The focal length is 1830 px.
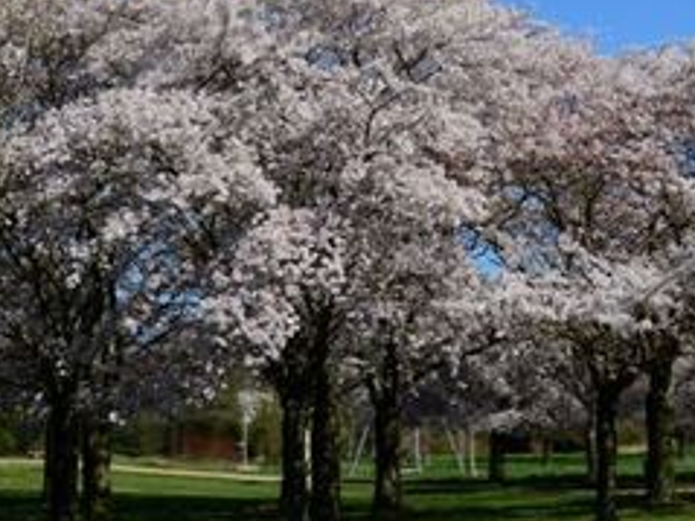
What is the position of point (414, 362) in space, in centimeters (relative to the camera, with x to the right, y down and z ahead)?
(123, 186, 3385)

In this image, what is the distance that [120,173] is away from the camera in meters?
27.7

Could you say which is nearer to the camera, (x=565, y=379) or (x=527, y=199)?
(x=527, y=199)

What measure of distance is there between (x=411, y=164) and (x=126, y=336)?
19.1 feet

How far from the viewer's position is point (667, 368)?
108 ft

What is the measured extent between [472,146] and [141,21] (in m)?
6.40

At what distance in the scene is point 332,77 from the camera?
28.1 m

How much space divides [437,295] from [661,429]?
8.59 meters

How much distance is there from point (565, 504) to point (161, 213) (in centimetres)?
1605

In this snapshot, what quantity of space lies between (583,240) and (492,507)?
1045 centimetres

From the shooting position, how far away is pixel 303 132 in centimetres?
2764

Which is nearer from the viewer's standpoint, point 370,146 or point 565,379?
point 370,146

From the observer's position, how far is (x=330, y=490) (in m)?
32.8

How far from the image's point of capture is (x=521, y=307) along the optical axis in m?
27.8

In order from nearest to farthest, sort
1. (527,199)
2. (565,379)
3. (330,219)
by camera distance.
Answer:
(330,219) < (527,199) < (565,379)

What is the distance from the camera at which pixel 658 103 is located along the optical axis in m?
33.2

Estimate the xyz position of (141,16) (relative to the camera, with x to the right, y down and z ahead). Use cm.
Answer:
(-334, -404, 3138)

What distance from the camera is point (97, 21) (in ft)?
103

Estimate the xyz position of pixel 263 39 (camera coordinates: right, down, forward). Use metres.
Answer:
(-1.23, -3.34, 28.37)

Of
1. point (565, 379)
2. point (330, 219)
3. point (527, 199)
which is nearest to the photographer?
point (330, 219)

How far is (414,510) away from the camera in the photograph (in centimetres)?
3936

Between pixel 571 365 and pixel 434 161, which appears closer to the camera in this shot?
pixel 434 161

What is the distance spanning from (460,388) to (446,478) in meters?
35.1
